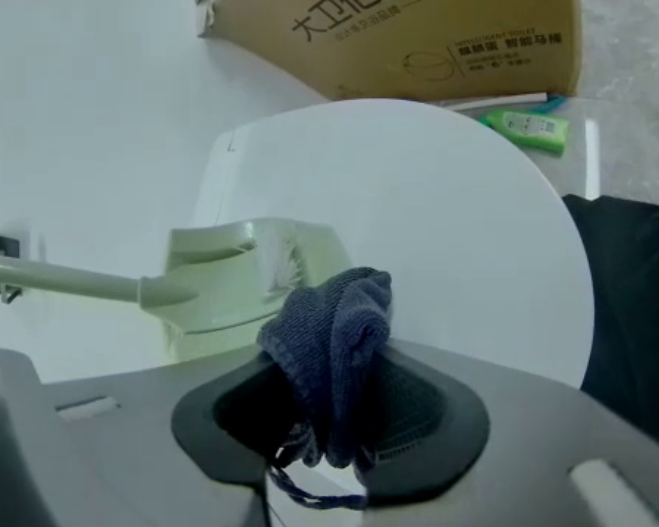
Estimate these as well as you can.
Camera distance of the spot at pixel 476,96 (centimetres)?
45.6
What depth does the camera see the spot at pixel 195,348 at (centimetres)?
11.8
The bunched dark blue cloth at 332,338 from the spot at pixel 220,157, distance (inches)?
19.4
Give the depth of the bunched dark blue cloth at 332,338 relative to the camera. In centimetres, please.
9.2
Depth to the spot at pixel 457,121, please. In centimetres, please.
10.7
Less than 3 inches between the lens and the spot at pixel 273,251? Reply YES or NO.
NO
